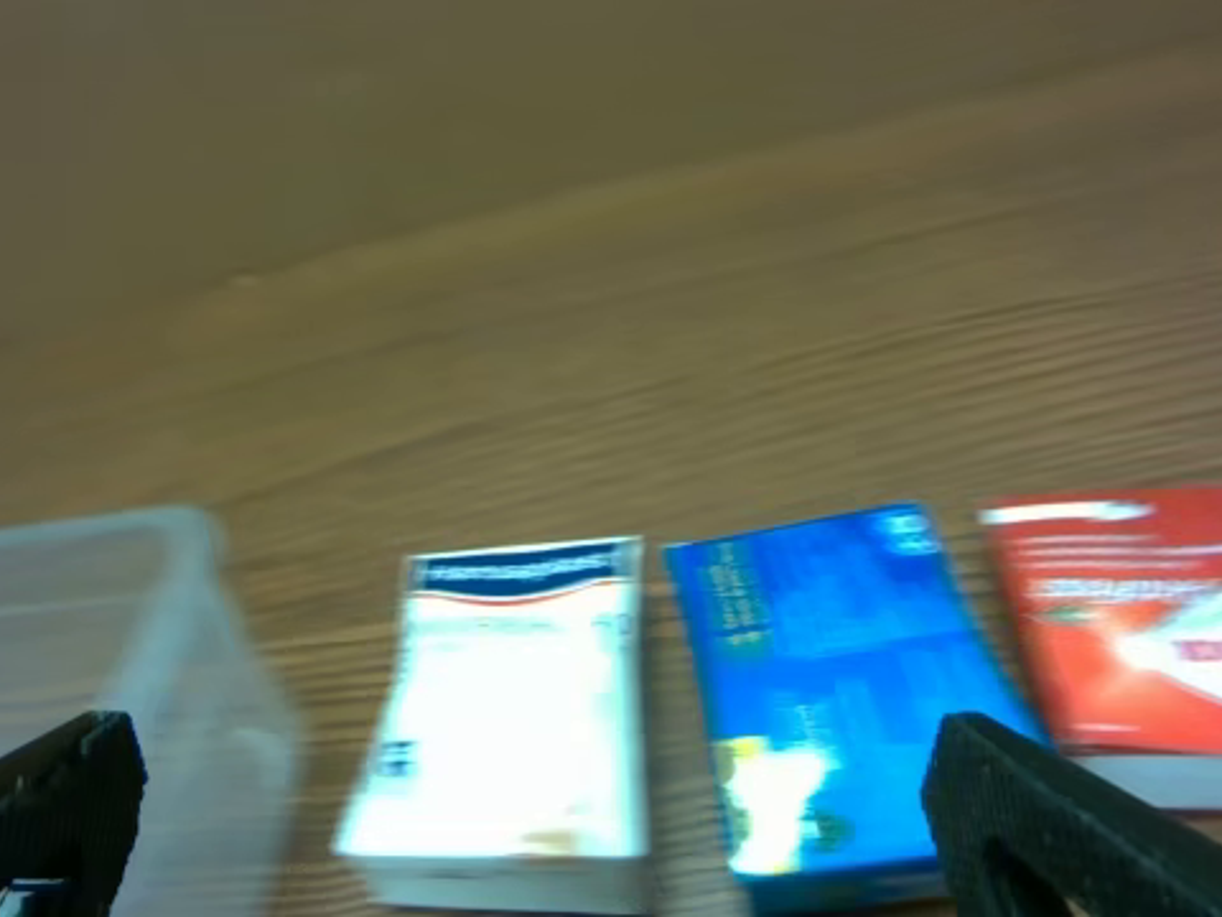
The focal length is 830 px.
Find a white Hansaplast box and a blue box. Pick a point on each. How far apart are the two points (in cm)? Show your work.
White Hansaplast box: pixel (497, 806), depth ~ 21.3 cm
Blue box: pixel (831, 635), depth ~ 23.4 cm
Offset in the image plane ~ 10.2 cm
Depth offset = 23.4 - 21.3 = 2.1 cm
Straight-line distance = sqrt(offset in the image plane**2 + depth offset**2) = sqrt(10.2**2 + 2.1**2) = 10.4 cm
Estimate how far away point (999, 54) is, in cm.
53.8
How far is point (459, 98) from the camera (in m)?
0.548
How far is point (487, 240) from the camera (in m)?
0.559
